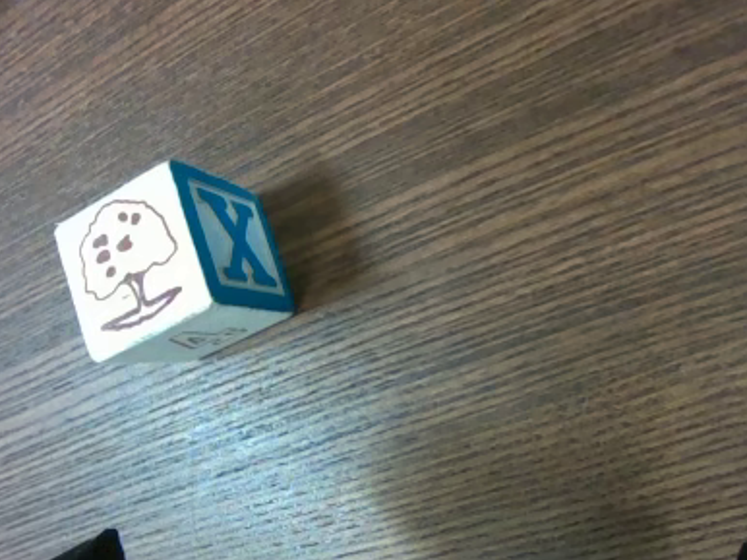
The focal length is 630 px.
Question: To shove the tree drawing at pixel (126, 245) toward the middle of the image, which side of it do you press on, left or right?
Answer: left

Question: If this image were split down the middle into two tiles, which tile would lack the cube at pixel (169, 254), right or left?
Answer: right

